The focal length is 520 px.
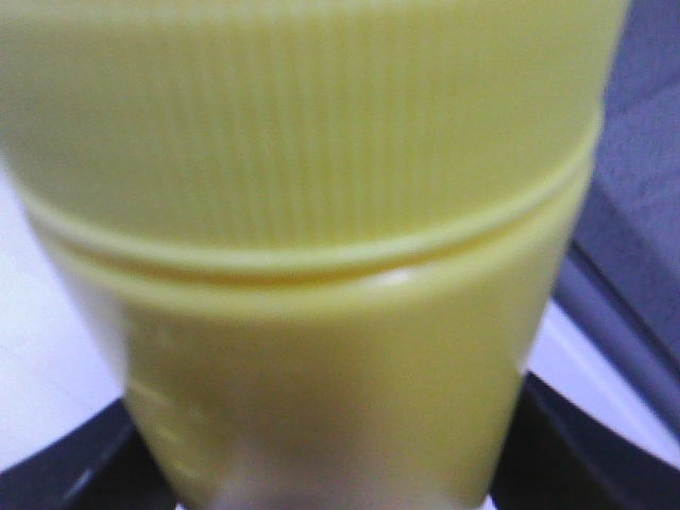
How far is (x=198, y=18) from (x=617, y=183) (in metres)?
0.360

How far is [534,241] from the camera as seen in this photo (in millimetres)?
78

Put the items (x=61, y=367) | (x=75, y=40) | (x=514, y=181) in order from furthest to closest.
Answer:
(x=61, y=367)
(x=514, y=181)
(x=75, y=40)

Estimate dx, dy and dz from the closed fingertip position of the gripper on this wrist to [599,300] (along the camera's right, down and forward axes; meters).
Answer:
(0.203, 0.013, 0.297)

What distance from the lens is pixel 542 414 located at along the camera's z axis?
6.8cm

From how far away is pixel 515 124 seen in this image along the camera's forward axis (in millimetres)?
64

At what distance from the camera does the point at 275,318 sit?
4.4cm

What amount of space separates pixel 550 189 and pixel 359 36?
4.9cm

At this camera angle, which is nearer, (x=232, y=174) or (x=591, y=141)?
(x=232, y=174)

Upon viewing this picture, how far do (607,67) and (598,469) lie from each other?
6.5 cm

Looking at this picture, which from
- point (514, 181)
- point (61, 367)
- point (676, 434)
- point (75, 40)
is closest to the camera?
point (75, 40)

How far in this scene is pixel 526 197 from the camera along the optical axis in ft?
0.243

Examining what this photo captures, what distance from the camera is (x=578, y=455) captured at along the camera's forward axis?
6.6 centimetres

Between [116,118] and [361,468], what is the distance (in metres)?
0.038

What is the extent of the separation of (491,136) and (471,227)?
0.011 metres

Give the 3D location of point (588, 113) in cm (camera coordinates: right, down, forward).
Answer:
(4.1, -2.1, 8.7)

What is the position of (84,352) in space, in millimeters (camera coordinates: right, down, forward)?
(-114, 50, 239)

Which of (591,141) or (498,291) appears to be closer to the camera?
(498,291)

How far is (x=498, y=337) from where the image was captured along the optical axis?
0.199ft

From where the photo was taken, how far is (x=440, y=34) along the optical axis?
0.046 m

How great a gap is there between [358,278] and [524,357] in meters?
0.033

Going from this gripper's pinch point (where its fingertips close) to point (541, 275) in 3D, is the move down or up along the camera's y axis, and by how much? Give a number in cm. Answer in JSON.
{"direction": "up", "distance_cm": 2.7}

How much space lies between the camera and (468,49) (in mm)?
49

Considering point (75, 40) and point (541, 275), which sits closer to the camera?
point (75, 40)

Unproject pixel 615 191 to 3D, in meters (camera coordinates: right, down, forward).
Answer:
(0.180, -0.033, 0.340)

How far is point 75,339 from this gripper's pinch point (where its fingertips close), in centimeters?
17.3

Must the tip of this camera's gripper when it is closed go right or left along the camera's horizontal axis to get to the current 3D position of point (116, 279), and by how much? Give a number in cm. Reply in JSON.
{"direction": "left", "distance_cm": 2.4}
